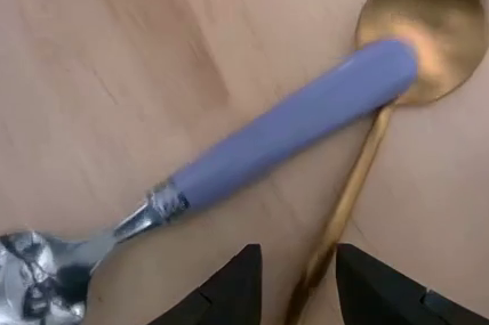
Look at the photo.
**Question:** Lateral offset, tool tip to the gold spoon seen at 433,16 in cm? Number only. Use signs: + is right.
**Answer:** +4.3

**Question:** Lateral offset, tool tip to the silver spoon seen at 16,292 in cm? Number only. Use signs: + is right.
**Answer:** -8.2

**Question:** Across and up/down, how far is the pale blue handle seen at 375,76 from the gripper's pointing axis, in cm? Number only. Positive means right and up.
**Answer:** +2.3, +4.9

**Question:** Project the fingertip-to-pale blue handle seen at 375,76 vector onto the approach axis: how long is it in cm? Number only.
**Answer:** 2.6

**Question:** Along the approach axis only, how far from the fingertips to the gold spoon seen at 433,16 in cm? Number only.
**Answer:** 3.6

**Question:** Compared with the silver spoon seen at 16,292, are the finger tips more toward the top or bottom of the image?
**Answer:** top

